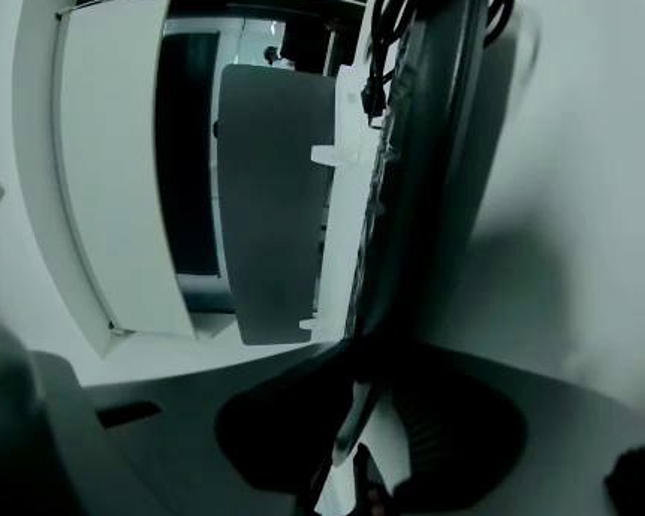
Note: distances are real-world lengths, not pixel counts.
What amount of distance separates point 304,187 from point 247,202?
12.9 cm

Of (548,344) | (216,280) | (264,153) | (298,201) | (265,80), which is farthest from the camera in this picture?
(216,280)

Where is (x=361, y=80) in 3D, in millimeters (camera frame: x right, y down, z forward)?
(49, -279, 287)

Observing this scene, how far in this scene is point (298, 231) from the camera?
54.7cm

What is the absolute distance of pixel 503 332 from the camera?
0.250 ft

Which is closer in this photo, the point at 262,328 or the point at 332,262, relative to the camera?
the point at 332,262

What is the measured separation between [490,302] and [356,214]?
9.70 inches

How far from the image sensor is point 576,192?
4.3cm

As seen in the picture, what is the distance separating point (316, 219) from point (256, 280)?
234mm

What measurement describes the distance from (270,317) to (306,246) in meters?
0.28

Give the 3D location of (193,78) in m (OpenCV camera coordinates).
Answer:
(-0.602, -0.742, 0.774)

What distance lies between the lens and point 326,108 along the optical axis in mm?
395

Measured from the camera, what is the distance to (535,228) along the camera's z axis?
2.40 inches

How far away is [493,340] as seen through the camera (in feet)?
0.27

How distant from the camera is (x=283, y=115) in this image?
395 millimetres

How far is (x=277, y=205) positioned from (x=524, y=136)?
482 millimetres

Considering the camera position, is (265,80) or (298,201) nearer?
(265,80)

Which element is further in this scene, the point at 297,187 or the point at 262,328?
the point at 262,328

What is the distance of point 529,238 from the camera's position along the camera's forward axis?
64mm

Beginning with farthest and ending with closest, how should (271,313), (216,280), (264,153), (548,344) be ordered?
(216,280)
(271,313)
(264,153)
(548,344)

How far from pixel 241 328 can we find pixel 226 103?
609mm

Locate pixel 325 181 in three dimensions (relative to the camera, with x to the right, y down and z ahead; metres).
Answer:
(0.003, -0.168, 0.485)

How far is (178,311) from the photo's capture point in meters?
0.89
